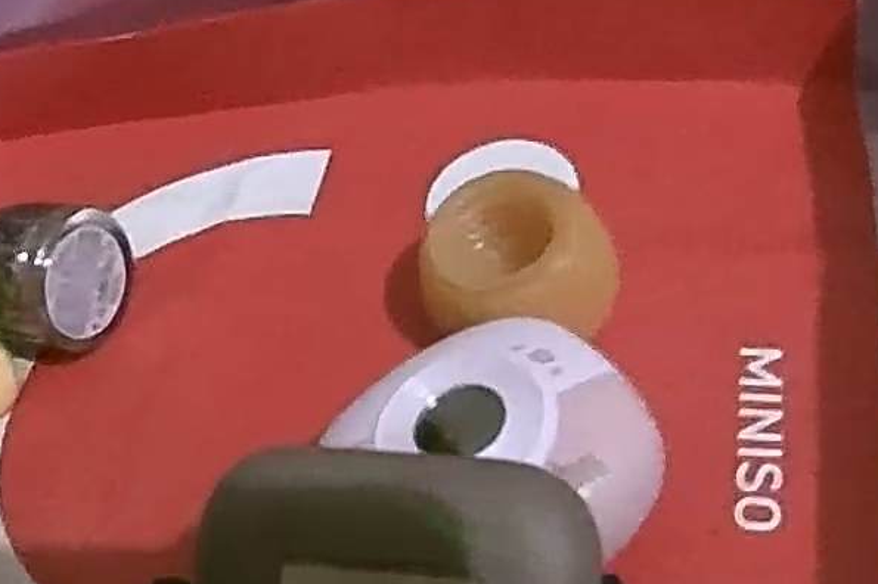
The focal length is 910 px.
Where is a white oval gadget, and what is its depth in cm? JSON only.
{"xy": [514, 388], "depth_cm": 12.8}
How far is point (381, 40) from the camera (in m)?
0.200
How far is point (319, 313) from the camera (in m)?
0.181
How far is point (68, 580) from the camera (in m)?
0.157
